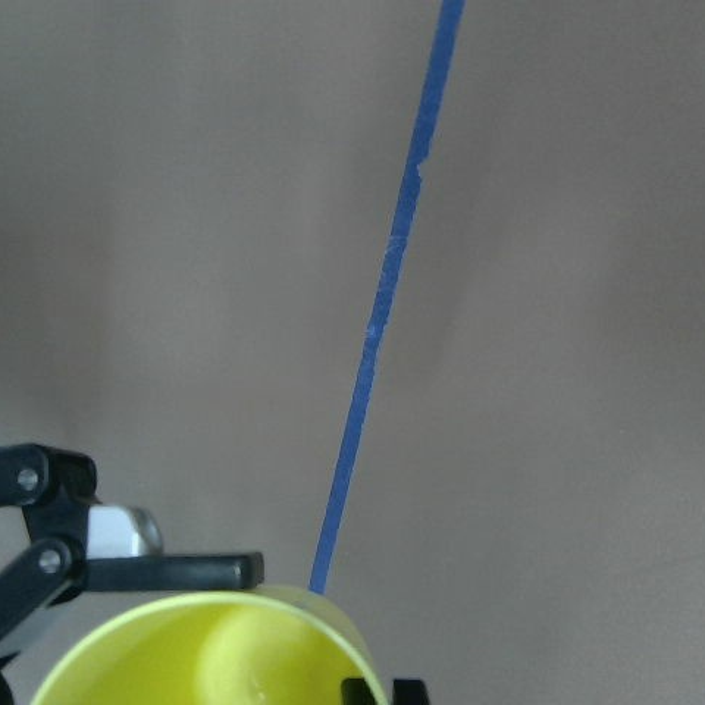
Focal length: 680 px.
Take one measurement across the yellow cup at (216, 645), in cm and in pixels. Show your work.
Physical size ≈ 7.3 cm
Edge pixels: (77, 645), (364, 645)
Size in pixels = 364 - 77 = 287 px
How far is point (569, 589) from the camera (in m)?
0.313
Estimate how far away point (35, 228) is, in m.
0.455
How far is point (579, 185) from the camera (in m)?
0.271
